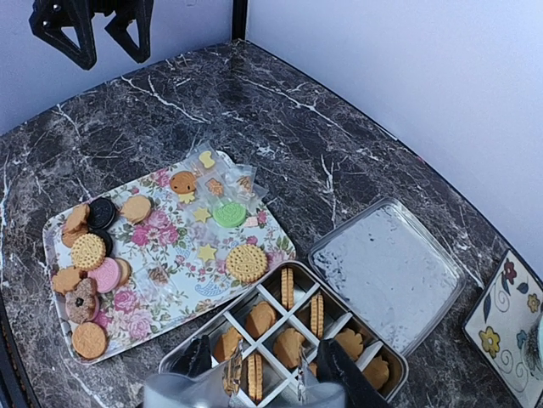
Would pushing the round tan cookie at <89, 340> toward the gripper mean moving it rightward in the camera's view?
yes

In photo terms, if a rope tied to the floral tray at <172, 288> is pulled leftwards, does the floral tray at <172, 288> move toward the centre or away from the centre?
away from the centre

